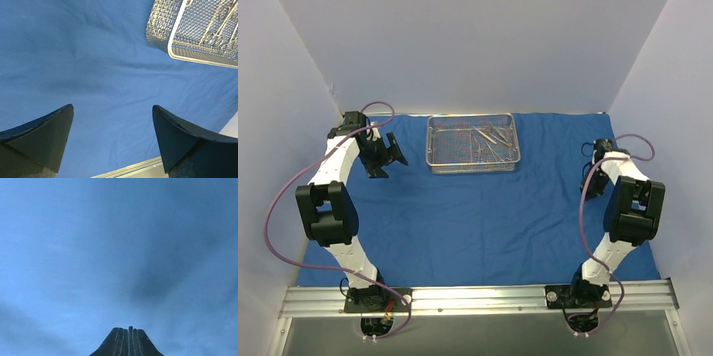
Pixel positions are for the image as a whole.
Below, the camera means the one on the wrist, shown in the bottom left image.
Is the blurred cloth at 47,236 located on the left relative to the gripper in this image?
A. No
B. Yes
B

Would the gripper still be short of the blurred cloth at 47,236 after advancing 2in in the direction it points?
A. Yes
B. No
B

